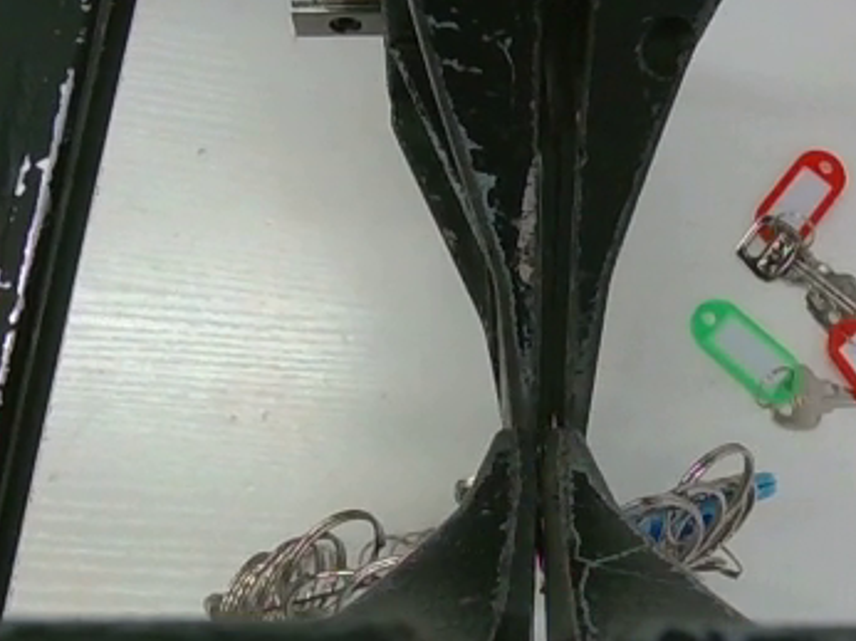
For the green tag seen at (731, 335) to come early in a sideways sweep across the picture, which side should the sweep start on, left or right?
right
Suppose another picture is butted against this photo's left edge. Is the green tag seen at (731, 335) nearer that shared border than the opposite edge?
no
